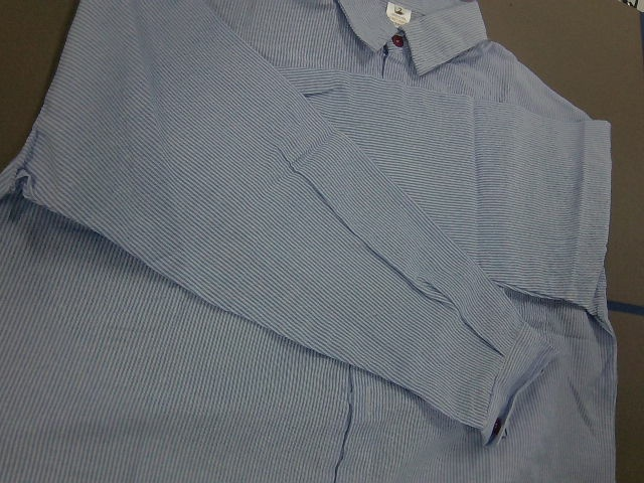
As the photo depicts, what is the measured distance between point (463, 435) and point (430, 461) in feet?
0.120

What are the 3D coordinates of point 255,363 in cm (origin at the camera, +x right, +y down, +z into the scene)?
(-4.8, 8.5, 33.4)

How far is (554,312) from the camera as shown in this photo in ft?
1.463

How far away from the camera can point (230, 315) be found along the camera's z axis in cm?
33.6

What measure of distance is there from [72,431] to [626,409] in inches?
19.01

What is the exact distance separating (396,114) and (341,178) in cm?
9.2

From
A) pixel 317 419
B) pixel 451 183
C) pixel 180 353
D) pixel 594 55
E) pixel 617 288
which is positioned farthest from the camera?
pixel 594 55

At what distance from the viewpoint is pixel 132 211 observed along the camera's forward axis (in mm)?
319

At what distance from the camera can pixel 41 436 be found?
0.279 m

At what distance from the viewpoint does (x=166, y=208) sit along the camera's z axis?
13.01 inches

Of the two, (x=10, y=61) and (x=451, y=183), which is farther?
(x=451, y=183)

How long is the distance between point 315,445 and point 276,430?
0.032 meters

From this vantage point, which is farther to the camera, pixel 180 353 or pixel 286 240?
pixel 286 240

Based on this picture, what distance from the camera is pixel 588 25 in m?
0.568

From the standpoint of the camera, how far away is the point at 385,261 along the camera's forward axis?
0.389 metres

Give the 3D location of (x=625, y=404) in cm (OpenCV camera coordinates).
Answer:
(29.7, 15.7, 45.6)

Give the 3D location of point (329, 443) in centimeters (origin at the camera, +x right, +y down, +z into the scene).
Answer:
(0.5, 14.5, 34.0)

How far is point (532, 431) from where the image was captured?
1.308ft

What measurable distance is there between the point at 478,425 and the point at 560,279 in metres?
0.172

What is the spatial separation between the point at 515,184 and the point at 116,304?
371 millimetres

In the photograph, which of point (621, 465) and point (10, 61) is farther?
point (621, 465)

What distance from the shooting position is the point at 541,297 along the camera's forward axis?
437 millimetres

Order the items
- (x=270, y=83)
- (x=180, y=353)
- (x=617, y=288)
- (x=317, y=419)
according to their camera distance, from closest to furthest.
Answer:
(x=180, y=353), (x=317, y=419), (x=270, y=83), (x=617, y=288)
